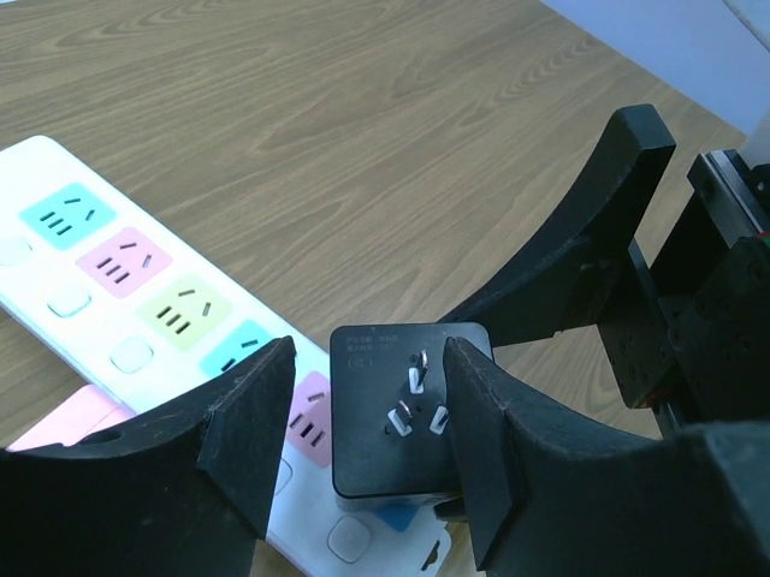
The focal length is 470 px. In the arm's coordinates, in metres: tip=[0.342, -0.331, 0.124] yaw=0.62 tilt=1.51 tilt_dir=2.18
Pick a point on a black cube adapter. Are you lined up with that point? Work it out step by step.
Black cube adapter: pixel (391, 450)
Where the gripper would land, going straight down: (361, 370)
Error right in the picture ≈ 0.011 m
Error up in the picture ≈ -0.026 m
Picture right, in the arm's axes = (cos(yaw), sin(yaw)) = (cos(0.62), sin(0.62)) = (0.814, 0.581)
Picture up, in the arm's axes = (-sin(yaw), cos(yaw)) = (-0.581, 0.814)
Move = error right * picture right + error up * picture up = 0.011 * (0.814, 0.581) + (-0.026) * (-0.581, 0.814) = (0.024, -0.015) m
Target = tip + move = (0.342, -0.331) + (0.024, -0.015) = (0.366, -0.346) m
Length of the move = sqrt(0.024^2 + (-0.015)^2) = 0.028 m
Lined up (within 0.02 m)? 0.028 >= 0.02, so no
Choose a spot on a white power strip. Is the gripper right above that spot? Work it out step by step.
White power strip: pixel (108, 287)
Where the gripper would land, going straight down: (361, 370)
Error right in the picture ≈ -0.116 m
Error up in the picture ≈ 0.061 m
Picture right, in the arm's axes = (cos(yaw), sin(yaw)) = (cos(0.62), sin(0.62)) = (0.814, 0.581)
Picture up, in the arm's axes = (-sin(yaw), cos(yaw)) = (-0.581, 0.814)
Move = error right * picture right + error up * picture up = -0.116 * (0.814, 0.581) + 0.061 * (-0.581, 0.814) = (-0.130, -0.018) m
Target = tip + move = (0.342, -0.331) + (-0.130, -0.018) = (0.212, -0.349) m
Length of the move = sqrt((-0.130)^2 + (-0.018)^2) = 0.131 m
Lined up (within 0.02 m)? 0.131 >= 0.02, so no
